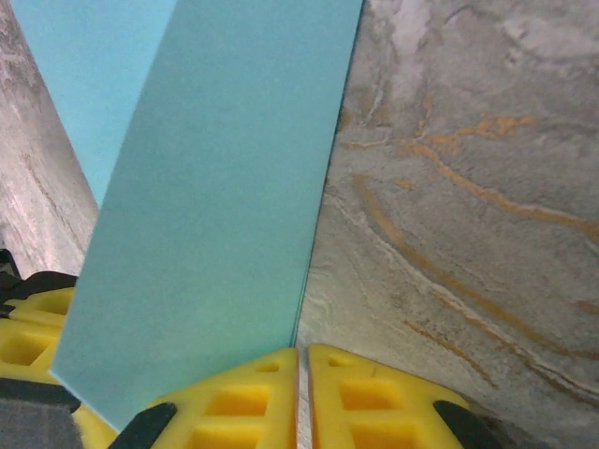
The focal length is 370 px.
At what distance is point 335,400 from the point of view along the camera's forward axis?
0.065 m

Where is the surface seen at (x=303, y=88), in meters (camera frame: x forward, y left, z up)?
(0.065, -0.001, 0.024)

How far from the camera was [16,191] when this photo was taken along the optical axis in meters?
0.348

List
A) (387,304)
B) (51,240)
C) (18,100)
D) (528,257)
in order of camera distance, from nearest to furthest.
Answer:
(528,257)
(387,304)
(18,100)
(51,240)

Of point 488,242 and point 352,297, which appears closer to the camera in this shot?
point 488,242

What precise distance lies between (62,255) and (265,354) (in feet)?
0.862

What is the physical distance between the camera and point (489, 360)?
0.200ft

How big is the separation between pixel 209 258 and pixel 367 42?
1.98 inches

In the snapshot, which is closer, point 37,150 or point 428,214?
point 428,214

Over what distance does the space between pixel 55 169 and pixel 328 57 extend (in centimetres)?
22.4

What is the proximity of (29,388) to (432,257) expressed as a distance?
0.307 ft

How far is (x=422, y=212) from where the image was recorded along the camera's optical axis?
62mm

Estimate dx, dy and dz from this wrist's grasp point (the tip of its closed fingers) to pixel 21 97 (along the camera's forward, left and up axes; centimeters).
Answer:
(13.9, 18.0, 11.7)

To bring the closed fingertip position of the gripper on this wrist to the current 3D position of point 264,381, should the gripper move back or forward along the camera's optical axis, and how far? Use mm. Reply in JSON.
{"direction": "back", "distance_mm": 21}

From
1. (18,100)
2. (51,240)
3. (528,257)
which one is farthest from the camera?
(51,240)

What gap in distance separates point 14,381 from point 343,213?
8.5 cm

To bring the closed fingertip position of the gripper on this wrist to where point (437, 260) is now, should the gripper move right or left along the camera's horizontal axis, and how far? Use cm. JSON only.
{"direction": "right", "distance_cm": 2.2}

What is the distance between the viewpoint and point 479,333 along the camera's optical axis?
0.061 m

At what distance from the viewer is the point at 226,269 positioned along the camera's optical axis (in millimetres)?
78

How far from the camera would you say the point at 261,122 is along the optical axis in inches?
2.66

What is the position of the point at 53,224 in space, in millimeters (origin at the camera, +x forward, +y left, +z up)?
(269, 183, 1)

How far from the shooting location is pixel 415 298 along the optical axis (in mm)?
68

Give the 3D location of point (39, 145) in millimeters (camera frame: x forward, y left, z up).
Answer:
(235, 170, 52)

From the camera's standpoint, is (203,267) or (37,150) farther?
(37,150)

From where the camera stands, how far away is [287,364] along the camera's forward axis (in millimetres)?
79

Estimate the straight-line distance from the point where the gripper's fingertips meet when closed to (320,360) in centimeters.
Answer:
1.4

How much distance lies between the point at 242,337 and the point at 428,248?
0.147 feet
